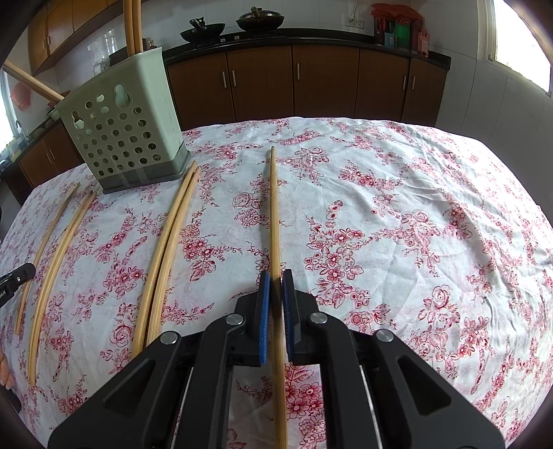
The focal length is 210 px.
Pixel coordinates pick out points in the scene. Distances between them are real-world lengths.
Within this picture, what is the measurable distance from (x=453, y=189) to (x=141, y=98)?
13.29 inches

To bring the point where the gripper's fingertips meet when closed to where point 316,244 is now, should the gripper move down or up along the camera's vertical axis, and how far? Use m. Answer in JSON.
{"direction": "up", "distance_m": 0.023}

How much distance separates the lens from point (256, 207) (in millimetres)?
175

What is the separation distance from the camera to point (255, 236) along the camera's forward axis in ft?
0.510

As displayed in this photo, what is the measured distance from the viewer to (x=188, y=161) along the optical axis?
23.1 cm

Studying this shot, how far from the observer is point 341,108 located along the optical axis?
1.199m

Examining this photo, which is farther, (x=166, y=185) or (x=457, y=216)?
(x=166, y=185)

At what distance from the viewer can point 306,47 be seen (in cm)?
89.4

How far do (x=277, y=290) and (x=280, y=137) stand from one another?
20.2 cm

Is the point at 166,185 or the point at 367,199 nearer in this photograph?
the point at 367,199

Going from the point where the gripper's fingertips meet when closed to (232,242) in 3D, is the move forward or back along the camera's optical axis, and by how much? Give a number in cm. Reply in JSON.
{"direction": "forward", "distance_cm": 2.3}

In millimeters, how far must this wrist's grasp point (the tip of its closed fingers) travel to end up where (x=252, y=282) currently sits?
16

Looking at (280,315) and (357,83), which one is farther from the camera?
(357,83)

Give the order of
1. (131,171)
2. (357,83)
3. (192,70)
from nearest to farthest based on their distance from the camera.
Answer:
(131,171)
(192,70)
(357,83)

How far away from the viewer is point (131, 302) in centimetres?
12.0

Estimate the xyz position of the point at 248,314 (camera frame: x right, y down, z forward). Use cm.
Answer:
(-1.2, 3.9, 8.6)

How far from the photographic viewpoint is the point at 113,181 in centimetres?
20.2

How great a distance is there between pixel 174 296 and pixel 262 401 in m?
0.086

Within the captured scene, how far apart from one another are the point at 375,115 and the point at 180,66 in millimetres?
1301

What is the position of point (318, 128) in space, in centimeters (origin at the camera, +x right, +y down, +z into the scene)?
(6.0, -13.4, 27.3)

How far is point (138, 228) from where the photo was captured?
16.7 centimetres

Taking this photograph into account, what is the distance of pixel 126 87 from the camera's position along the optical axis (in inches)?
4.80

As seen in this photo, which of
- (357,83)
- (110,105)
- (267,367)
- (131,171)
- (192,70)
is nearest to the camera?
(267,367)

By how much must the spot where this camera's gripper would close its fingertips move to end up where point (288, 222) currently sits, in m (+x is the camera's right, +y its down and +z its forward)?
(0.008, -0.038, 0.033)

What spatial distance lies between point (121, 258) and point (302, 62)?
129.8cm

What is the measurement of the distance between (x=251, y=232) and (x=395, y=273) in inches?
4.23

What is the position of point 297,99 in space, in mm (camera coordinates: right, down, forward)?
(135, -774, 1154)
